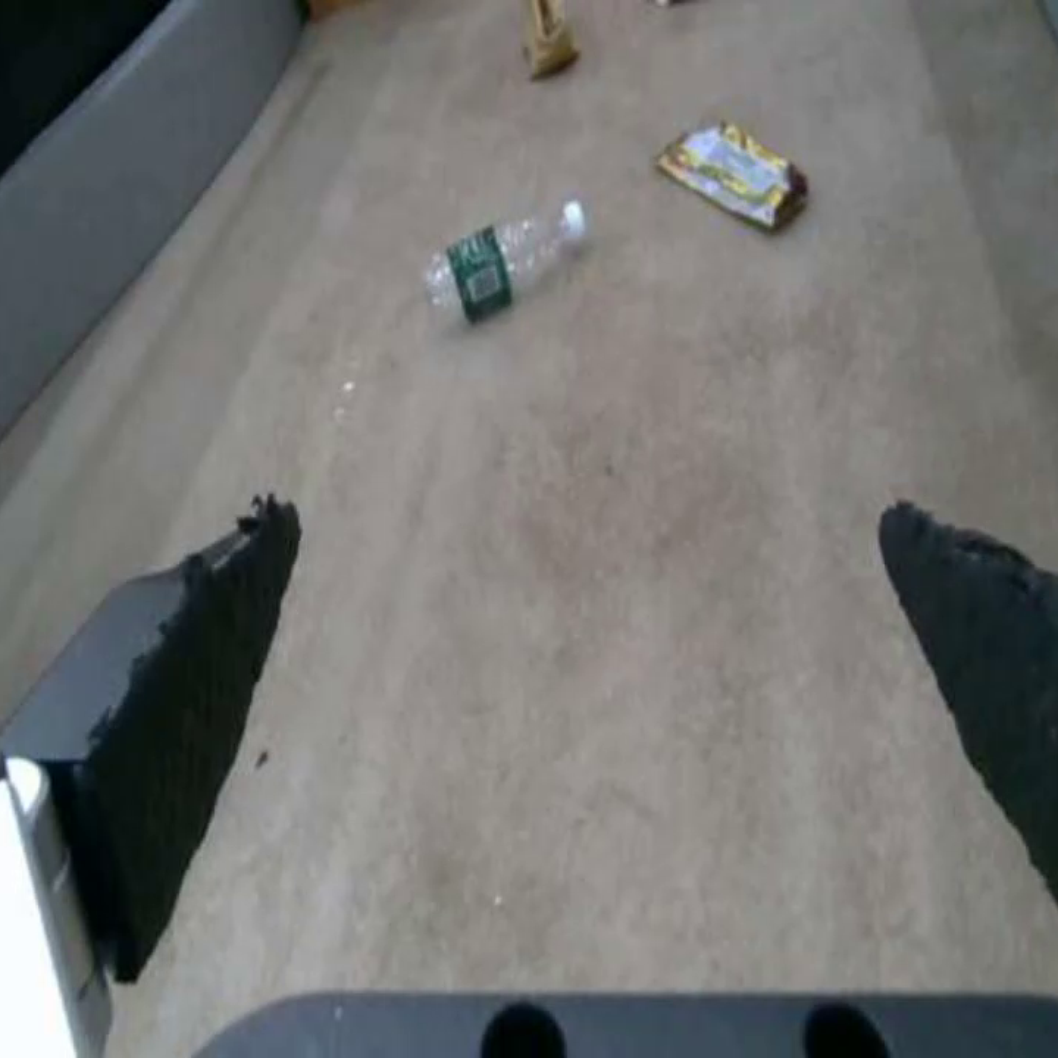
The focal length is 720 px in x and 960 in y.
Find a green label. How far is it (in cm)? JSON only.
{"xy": [475, 259], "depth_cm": 72.4}
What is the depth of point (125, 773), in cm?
7.6
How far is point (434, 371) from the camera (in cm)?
74.4
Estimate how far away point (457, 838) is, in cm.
46.8
